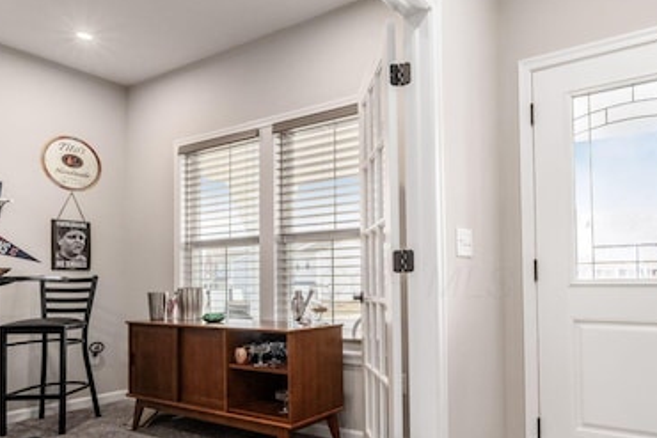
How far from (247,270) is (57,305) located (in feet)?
4.95

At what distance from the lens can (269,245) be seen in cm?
354

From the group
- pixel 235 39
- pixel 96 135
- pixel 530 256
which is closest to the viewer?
pixel 530 256

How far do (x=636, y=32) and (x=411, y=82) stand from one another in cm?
107

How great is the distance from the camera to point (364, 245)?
250 centimetres

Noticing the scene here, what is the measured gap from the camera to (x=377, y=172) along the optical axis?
225cm

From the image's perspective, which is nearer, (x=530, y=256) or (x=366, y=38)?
(x=530, y=256)

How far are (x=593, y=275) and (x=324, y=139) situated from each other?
1943mm

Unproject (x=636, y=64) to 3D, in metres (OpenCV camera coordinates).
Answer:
(1.35, -0.67, 2.06)

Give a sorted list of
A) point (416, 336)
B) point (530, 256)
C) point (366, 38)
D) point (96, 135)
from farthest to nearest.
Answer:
point (96, 135)
point (366, 38)
point (530, 256)
point (416, 336)

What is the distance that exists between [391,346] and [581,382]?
0.96 meters

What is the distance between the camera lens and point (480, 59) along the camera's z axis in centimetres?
231

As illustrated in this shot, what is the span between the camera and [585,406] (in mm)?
2018

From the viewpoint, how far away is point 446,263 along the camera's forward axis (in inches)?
72.9

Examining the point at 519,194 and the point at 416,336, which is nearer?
the point at 416,336

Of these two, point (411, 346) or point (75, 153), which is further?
point (75, 153)

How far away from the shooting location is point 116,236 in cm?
452

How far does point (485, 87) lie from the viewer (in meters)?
2.33

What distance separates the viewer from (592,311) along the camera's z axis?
6.74 ft

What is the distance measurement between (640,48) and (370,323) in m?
1.73

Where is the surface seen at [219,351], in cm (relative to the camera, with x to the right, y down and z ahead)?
(-64, 82, 299)

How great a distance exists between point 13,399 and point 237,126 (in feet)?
8.09

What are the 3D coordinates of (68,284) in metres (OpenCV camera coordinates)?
(-2.00, 0.55, 4.14)
